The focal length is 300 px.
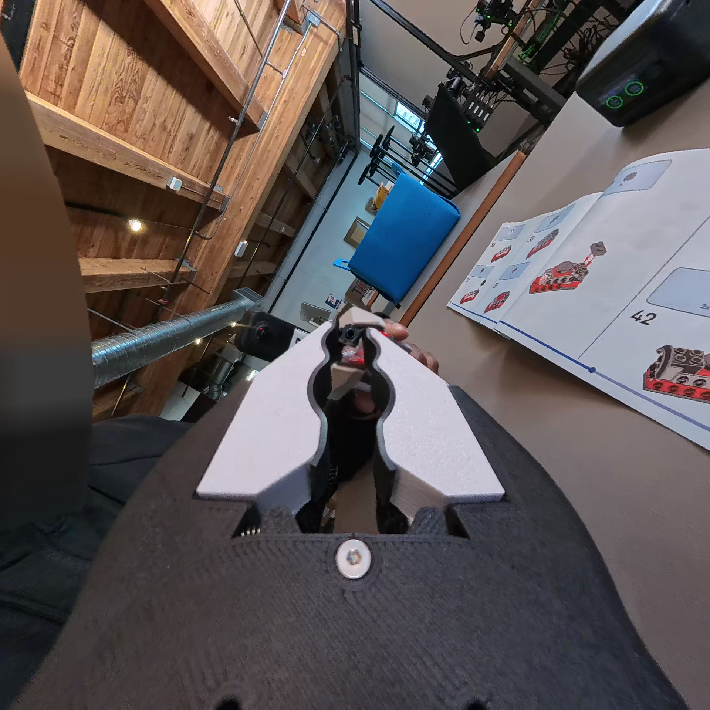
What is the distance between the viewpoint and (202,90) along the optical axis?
126.64 inches

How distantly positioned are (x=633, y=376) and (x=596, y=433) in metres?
0.031

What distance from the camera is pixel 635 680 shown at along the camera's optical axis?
42 mm

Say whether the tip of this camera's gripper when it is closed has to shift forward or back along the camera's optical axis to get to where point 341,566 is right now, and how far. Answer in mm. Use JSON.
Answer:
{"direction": "back", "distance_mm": 102}

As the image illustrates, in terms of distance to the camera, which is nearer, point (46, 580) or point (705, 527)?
point (705, 527)

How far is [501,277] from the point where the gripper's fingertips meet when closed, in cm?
23.9

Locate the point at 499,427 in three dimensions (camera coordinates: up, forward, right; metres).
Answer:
(-0.020, 0.082, 0.040)

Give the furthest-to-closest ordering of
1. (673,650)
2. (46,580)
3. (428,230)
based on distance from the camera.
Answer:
1. (428,230)
2. (46,580)
3. (673,650)

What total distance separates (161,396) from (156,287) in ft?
5.951

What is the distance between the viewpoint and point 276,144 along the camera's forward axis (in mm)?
4135

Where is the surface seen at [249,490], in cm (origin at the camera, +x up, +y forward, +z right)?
(-2.9, 6.4, -2.3)

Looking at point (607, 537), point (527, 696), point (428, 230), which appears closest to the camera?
point (527, 696)

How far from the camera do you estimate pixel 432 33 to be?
325.6 centimetres

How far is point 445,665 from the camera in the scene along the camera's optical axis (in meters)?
0.040

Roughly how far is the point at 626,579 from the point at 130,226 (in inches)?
176.73

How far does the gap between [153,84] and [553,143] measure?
3.794 m

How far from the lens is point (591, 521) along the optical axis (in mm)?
123

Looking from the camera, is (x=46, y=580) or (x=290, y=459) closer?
(x=290, y=459)

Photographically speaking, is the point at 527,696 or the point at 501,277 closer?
the point at 527,696

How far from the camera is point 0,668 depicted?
174 mm

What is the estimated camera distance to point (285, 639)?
0.042 m

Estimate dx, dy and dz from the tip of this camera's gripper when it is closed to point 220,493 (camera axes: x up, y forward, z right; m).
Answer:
(-0.044, -0.089, -0.027)

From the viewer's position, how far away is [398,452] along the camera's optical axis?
2.90 inches

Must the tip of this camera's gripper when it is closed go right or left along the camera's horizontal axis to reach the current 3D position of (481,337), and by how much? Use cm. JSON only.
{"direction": "right", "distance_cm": 12.5}

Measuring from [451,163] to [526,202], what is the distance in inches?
49.99

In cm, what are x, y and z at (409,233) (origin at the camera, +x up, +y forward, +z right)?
(45.0, 110.5, 20.1)

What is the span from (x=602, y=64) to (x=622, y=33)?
20mm
